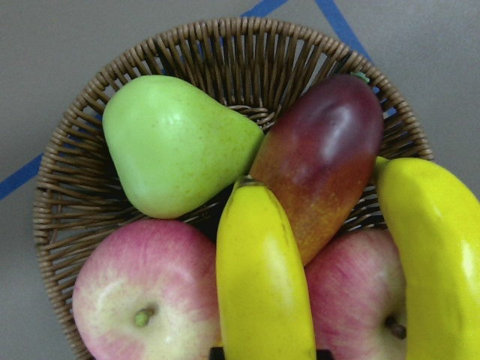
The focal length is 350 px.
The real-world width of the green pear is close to 75 mm.
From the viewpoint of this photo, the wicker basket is 211 mm away.
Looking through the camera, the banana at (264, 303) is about 125 mm away.
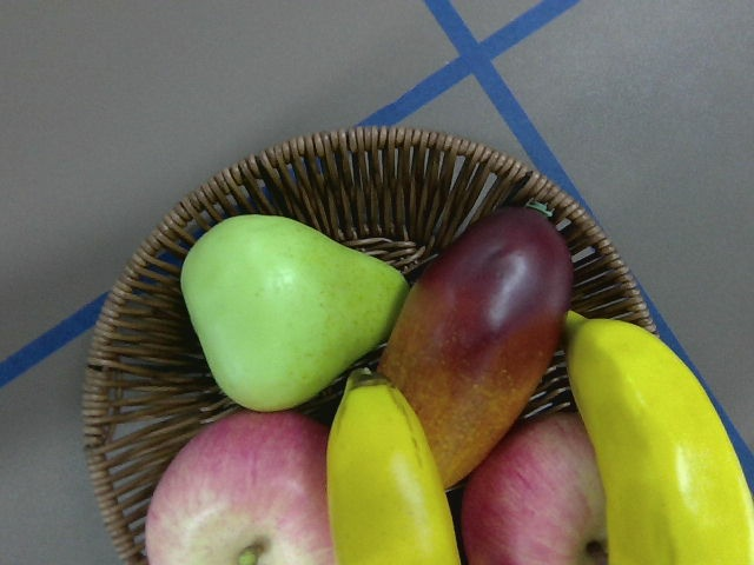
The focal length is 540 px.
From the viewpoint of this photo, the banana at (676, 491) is 146 mm away.
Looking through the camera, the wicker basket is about 237 mm away.
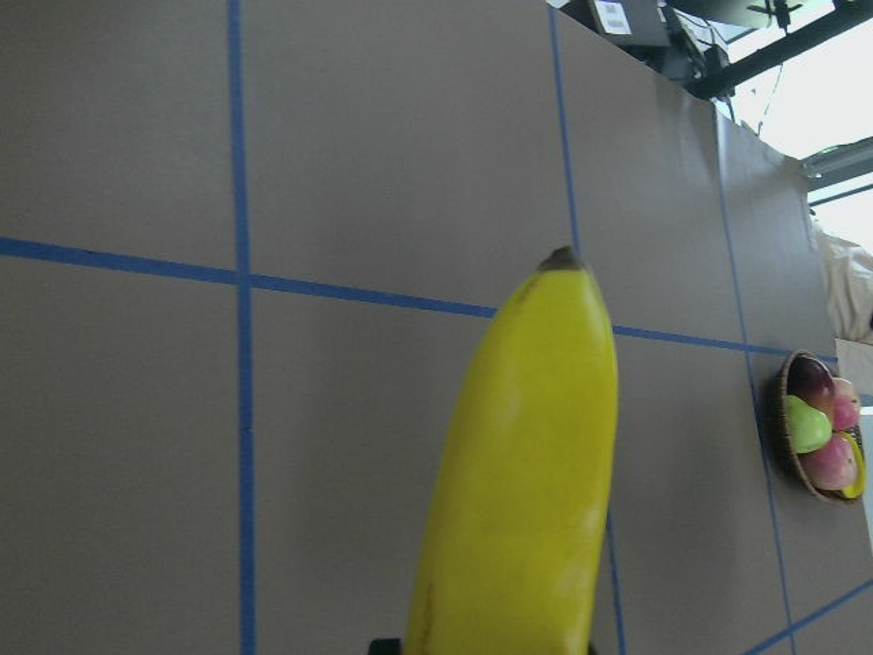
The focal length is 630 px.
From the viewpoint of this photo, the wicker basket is 932 mm away.
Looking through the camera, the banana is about 143 mm away.
